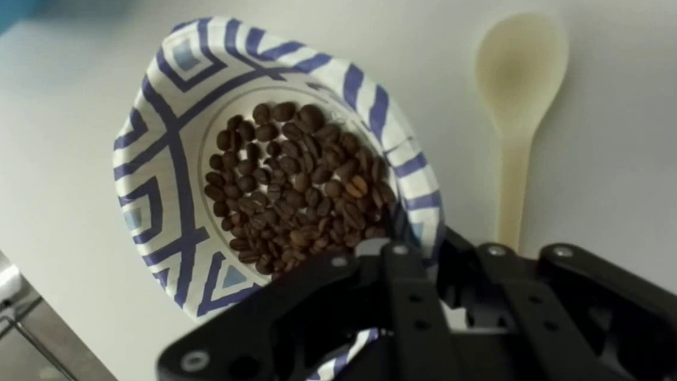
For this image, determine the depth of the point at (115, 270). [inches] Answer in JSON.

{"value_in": 11.0}

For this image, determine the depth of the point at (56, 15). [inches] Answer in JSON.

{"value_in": 8.9}

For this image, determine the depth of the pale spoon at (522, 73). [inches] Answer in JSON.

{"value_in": 7.3}

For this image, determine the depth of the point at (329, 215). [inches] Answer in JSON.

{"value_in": 7.6}

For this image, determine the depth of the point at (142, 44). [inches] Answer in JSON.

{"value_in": 8.8}

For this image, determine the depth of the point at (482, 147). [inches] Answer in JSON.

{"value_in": 8.1}

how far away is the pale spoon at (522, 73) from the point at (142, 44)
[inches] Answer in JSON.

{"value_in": 7.3}

